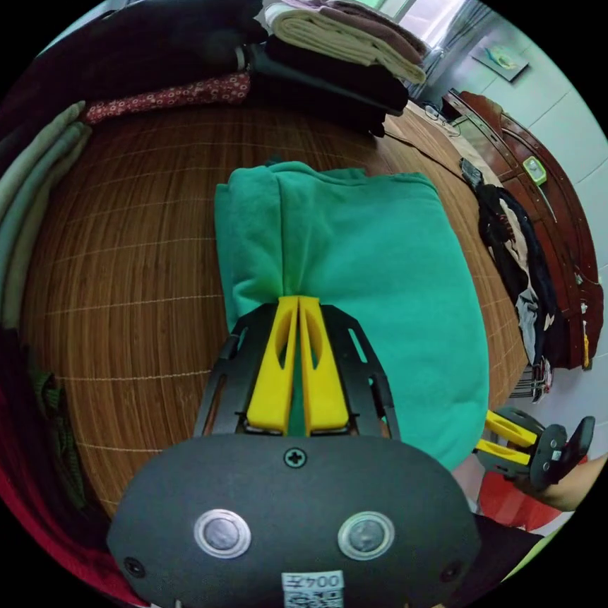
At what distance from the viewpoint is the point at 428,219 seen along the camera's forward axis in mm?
265

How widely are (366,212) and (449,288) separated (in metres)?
0.160

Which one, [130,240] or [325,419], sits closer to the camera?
[325,419]

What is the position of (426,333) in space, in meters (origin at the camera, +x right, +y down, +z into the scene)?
(0.150, 0.036, 0.215)

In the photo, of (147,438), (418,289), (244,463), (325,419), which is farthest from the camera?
(418,289)

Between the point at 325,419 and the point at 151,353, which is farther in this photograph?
the point at 151,353

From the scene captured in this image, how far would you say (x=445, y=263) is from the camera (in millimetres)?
248

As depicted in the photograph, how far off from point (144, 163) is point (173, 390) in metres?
0.366

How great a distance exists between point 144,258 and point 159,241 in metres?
0.031

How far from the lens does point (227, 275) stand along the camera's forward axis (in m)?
0.204

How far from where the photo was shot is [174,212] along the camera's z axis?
0.734ft

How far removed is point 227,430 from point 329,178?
1.003ft

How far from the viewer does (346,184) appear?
0.915ft

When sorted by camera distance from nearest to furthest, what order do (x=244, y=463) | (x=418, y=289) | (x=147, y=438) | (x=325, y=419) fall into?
(x=244, y=463)
(x=325, y=419)
(x=147, y=438)
(x=418, y=289)

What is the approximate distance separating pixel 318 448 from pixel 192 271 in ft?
0.757

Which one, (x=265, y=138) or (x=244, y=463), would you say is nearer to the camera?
(x=244, y=463)

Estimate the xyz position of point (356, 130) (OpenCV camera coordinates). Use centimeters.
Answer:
(15.8, -50.7, 44.1)

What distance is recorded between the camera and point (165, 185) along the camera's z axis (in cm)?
22.7

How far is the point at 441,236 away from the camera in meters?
0.260

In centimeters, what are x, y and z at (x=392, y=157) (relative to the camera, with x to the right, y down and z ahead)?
(26.2, -42.4, 45.8)

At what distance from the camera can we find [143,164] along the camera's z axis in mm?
221

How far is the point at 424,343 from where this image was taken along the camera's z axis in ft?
0.692

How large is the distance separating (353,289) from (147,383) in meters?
0.255
